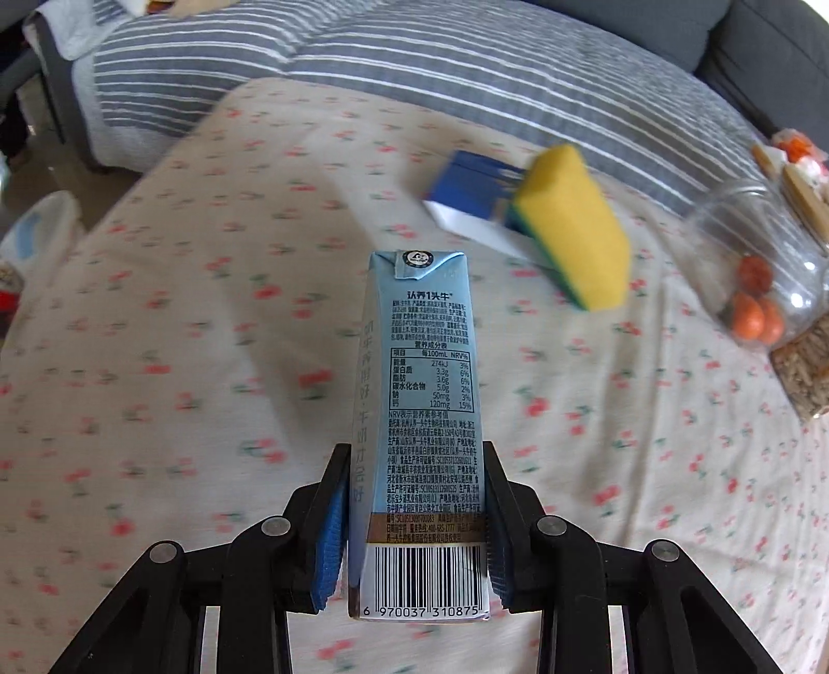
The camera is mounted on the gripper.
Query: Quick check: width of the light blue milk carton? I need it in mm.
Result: about 36 millimetres
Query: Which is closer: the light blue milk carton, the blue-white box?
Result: the light blue milk carton
